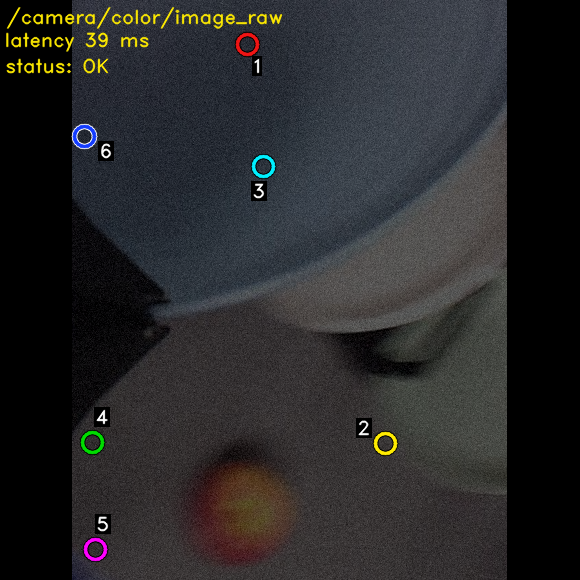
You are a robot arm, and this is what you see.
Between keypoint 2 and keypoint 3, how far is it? Just about 42.7 cm.
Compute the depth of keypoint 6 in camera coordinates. 17.1 cm.
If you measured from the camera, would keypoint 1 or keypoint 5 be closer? Keypoint 1 is nearer the lens.
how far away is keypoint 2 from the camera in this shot 54.1 cm or so.
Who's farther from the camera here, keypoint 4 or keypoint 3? I think keypoint 4.
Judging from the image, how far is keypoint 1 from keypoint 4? I'd say 34.5 cm.
